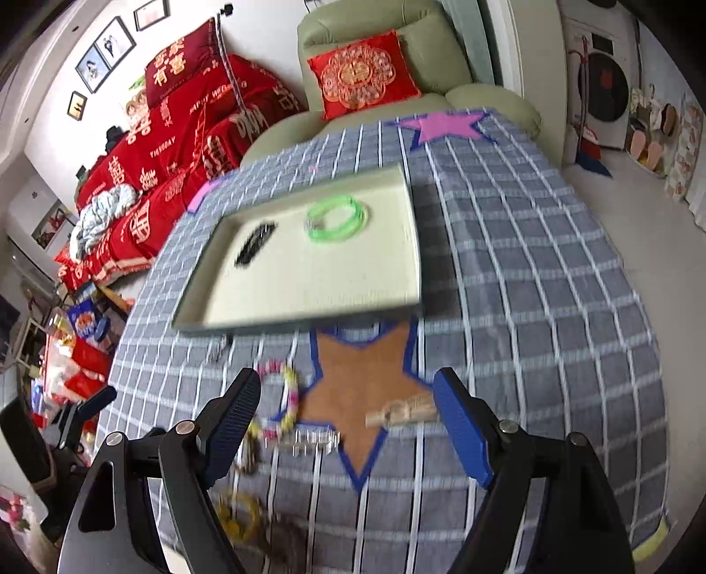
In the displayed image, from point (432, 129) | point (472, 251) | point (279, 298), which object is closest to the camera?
point (472, 251)

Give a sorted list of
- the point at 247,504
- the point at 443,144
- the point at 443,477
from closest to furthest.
the point at 443,477, the point at 247,504, the point at 443,144

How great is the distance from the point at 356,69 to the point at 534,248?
106.2 cm

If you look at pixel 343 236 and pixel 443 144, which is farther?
pixel 443 144

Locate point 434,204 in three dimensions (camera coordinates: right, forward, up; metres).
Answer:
(0.108, 0.303, 0.119)

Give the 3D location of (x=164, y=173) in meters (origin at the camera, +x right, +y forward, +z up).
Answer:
(-1.319, 1.493, 0.932)

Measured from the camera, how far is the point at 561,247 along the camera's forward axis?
21.6 centimetres

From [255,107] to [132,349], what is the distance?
4.108 ft

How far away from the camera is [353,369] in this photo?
22.7 cm

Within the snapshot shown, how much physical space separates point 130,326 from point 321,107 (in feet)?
3.89

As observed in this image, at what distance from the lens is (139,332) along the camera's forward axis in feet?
1.24

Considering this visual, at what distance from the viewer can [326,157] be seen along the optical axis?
1.522ft

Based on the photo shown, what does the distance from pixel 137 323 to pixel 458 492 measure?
537 mm

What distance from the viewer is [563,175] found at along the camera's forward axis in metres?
0.26

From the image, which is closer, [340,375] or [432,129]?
[340,375]

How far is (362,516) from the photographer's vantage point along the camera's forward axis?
15.6cm

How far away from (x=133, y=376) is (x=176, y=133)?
5.851ft

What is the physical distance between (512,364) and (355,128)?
554mm

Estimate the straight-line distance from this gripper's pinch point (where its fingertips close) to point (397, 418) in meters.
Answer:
0.08

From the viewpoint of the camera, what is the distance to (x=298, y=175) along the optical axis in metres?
0.46

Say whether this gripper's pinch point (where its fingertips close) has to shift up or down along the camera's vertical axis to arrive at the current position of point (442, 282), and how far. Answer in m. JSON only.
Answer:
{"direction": "up", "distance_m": 0.054}

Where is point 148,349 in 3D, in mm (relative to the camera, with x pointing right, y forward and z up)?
(-311, 342, -75)

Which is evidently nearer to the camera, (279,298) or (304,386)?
(304,386)

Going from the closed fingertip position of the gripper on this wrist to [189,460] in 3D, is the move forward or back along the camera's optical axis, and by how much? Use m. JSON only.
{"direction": "back", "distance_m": 0.073}

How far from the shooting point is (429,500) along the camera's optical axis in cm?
15.0

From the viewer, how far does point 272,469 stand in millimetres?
197

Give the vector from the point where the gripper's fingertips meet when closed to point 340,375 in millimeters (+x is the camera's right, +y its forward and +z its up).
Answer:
(-6, 99, -27)
